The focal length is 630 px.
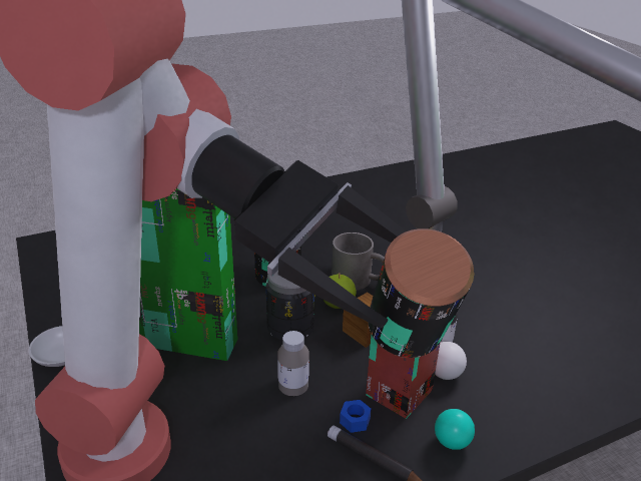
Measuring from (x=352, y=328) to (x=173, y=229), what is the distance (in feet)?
1.109

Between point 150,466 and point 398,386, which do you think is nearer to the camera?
point 150,466

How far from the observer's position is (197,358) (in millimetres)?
982

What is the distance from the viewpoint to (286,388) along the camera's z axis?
0.914m

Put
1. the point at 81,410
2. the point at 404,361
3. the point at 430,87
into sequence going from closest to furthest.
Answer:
the point at 81,410
the point at 404,361
the point at 430,87

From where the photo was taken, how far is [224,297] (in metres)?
0.921

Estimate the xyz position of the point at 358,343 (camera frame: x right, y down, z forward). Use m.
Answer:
(0.061, 0.167, 1.021)

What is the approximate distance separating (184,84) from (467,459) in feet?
1.948

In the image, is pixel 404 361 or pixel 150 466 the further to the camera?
pixel 404 361

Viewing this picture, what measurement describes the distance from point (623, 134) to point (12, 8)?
1.721 meters

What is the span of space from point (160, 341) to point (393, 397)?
1.226ft

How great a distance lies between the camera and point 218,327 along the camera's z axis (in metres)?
0.943

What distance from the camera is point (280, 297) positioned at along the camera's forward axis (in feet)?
3.176

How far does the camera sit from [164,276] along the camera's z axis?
2.991ft

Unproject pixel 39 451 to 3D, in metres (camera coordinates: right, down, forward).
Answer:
(-0.751, 0.564, 1.667)

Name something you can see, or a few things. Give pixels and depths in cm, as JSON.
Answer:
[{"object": "ball", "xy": [450, 361], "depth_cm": 92.3}, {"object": "can", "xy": [420, 291], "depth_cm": 49.6}, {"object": "jar", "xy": [288, 308], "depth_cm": 97.5}]

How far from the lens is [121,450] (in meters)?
0.773

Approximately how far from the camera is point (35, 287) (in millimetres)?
1125
